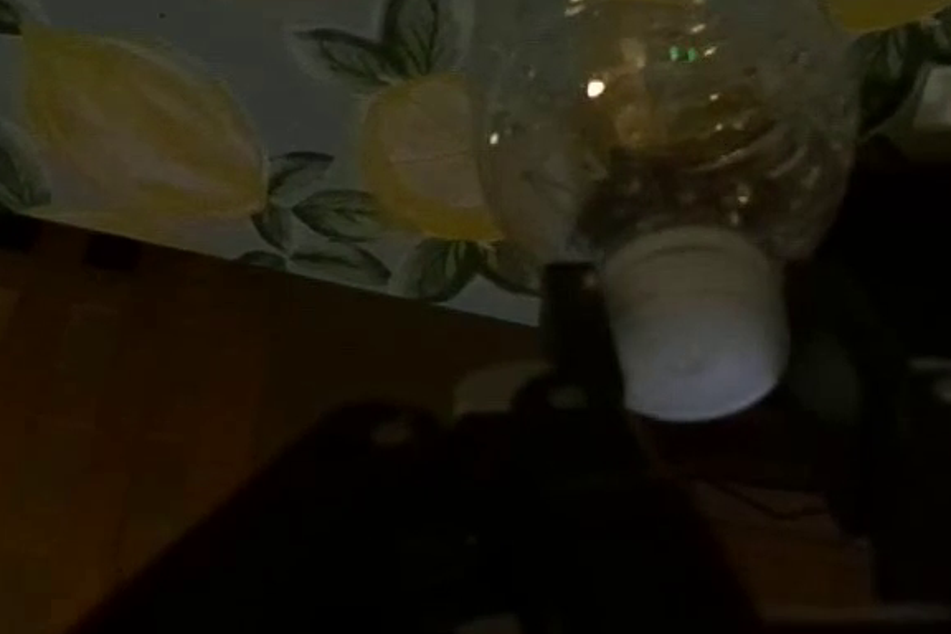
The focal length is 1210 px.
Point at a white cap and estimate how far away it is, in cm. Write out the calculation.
Position in the image: (690, 279)
Edge pixels: (682, 228), (717, 417)
Apparent span = √((717 - 682)² + (417 - 228)²) = 192 px
Actual span ≈ 2.6 cm
Depth = focal length × actual span / apparent span = 1210 × 2.6 / 192 = 16.4 cm
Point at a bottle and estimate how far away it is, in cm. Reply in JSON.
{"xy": [661, 65], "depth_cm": 17.9}
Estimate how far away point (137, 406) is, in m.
0.629
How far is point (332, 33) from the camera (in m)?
0.365
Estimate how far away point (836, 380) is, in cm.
14.5
